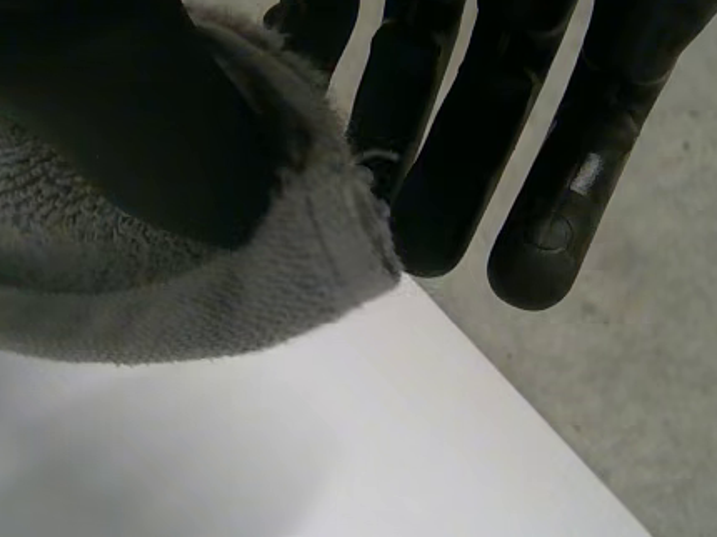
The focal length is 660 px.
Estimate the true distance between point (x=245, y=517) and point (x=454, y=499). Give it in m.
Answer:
0.175
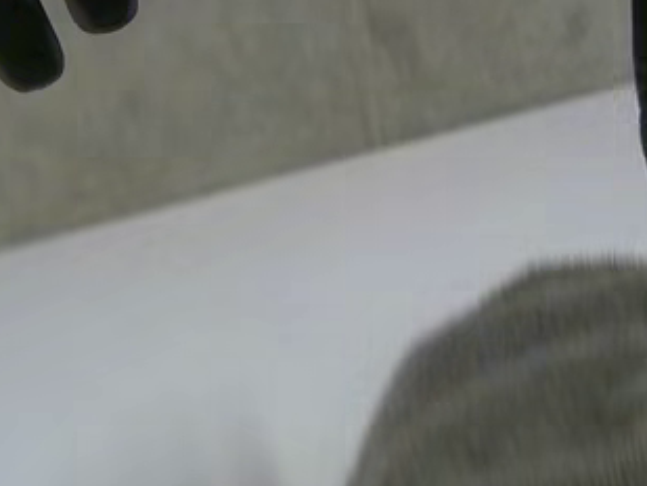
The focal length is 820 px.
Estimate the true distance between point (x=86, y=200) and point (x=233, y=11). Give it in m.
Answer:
0.209
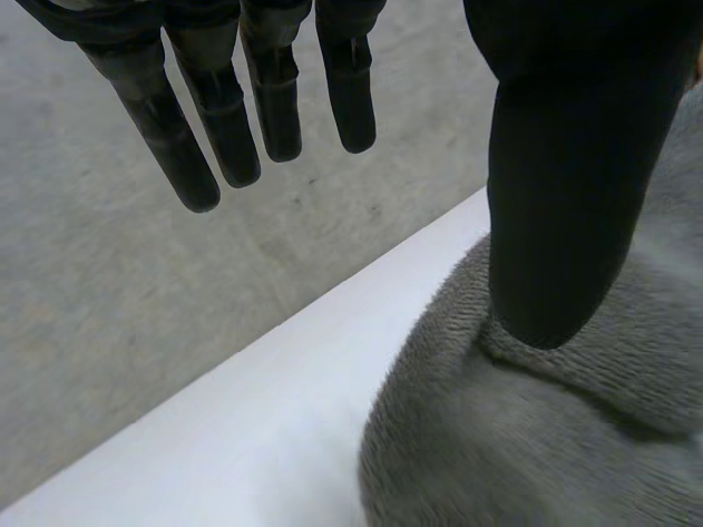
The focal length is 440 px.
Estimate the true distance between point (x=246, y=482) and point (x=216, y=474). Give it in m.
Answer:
0.047
